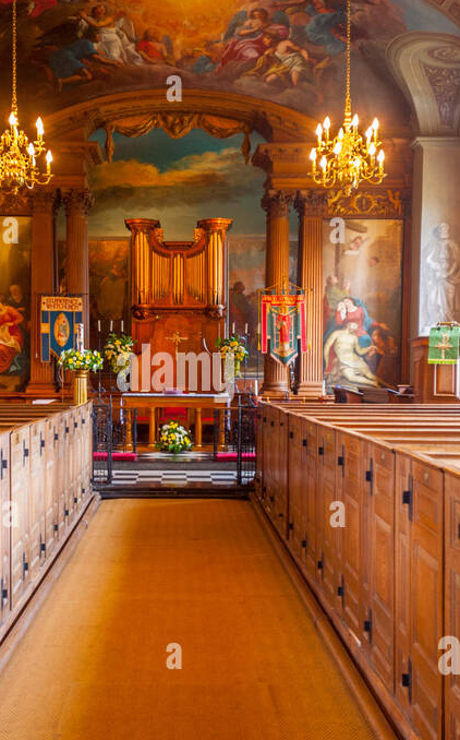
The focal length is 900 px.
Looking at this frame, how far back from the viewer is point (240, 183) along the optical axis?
58.0ft

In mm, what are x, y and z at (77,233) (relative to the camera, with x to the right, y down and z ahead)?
(-2789, -2486, 16466)

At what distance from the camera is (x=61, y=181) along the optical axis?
1647 centimetres

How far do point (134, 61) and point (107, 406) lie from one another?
7558 mm

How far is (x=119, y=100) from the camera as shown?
16.8 meters

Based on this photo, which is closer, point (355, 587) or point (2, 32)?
point (355, 587)

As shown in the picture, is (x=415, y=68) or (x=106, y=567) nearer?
(x=106, y=567)

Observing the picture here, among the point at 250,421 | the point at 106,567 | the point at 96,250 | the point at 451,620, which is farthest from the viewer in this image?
the point at 96,250

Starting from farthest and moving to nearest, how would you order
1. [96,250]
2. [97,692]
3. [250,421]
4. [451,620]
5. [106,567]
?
[96,250] > [250,421] > [106,567] > [97,692] > [451,620]

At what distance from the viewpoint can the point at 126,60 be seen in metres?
16.3

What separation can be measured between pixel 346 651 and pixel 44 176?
13056 millimetres

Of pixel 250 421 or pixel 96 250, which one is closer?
pixel 250 421

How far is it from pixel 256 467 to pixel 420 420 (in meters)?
3.56

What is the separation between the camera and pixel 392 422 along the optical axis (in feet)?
19.7

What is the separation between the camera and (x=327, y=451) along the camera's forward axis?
5.04 m

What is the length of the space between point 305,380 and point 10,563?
11.7 m

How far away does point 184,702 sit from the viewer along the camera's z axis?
3.55 m

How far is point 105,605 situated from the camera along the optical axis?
4.98 meters

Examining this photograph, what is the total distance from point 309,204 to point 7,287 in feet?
18.7

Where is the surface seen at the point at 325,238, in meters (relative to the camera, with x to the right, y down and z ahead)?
(1.71, -2.37, 16.65)

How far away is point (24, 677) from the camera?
12.5 ft

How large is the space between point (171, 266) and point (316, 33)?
461 centimetres

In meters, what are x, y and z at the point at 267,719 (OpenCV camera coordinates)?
(0.14, 1.34, 3.40)
